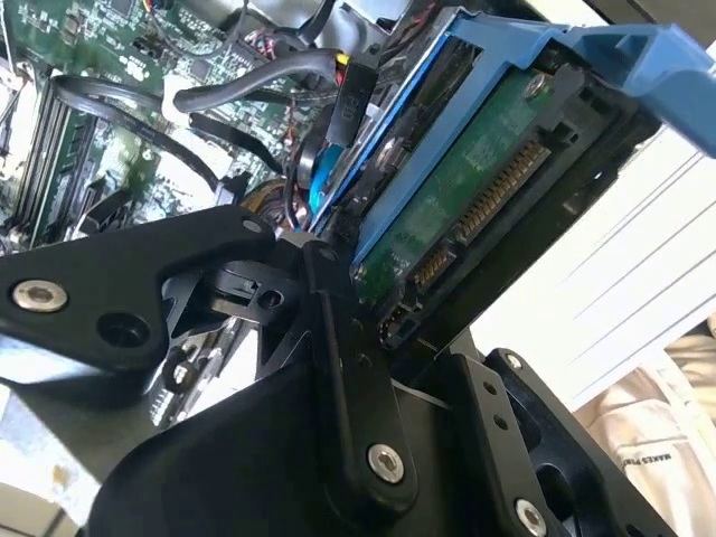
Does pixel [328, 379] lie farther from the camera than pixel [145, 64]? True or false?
false
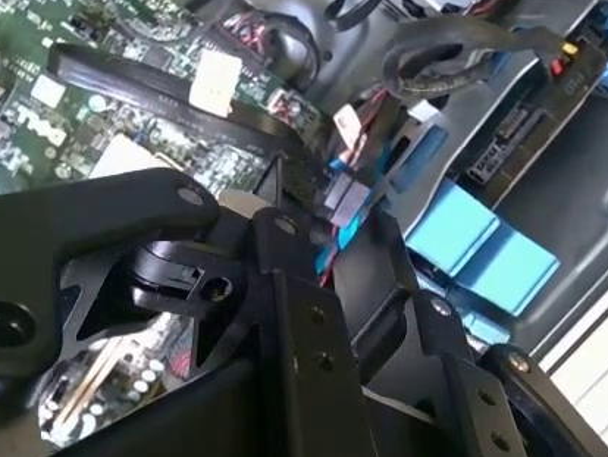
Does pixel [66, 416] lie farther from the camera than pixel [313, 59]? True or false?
true
